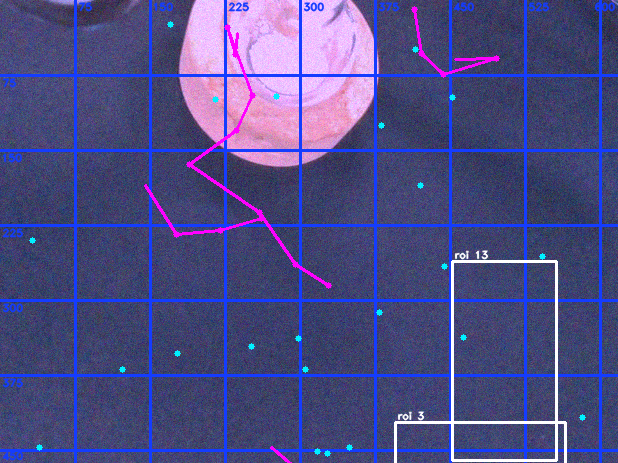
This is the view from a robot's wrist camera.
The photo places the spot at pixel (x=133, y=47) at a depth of 0.25 m.
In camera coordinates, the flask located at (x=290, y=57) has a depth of 0.23 m.
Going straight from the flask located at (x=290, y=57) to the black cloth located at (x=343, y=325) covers 0.11 m.
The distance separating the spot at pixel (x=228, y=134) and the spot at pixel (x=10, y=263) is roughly 0.09 m.
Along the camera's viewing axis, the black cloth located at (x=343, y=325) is 0.25 m out.
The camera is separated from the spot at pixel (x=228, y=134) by 0.24 m.
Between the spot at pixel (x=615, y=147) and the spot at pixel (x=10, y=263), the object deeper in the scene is the spot at pixel (x=615, y=147).
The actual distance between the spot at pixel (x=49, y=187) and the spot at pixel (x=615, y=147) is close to 0.28 m.
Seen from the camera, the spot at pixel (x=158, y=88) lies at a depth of 0.25 m.
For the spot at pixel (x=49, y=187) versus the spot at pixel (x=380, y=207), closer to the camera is the spot at pixel (x=49, y=187).
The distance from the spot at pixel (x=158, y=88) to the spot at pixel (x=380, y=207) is 0.11 m.
